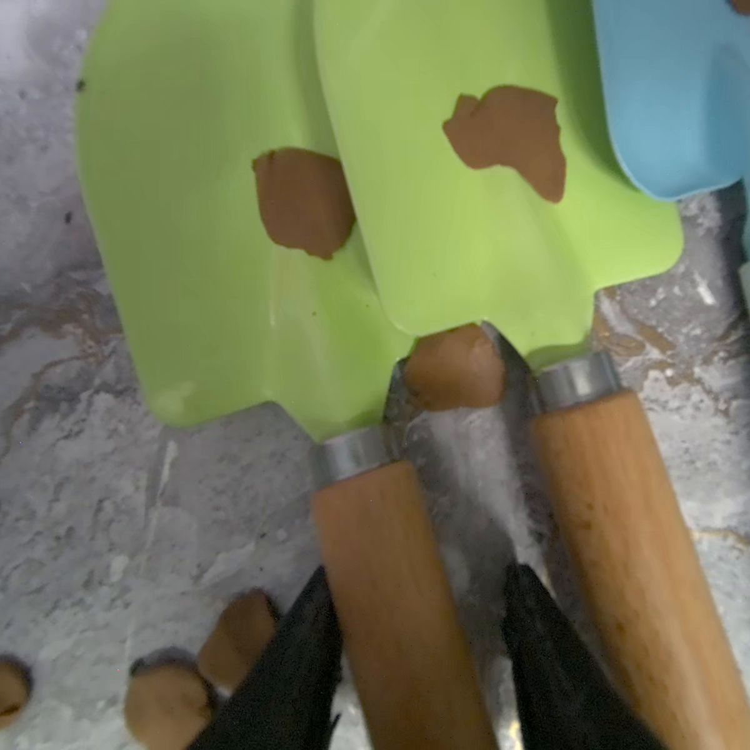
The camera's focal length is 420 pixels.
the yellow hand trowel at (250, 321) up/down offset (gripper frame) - up 54 mm
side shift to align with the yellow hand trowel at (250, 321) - left 39 mm
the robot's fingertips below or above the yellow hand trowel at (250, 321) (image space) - below
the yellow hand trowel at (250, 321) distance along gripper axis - 20 mm
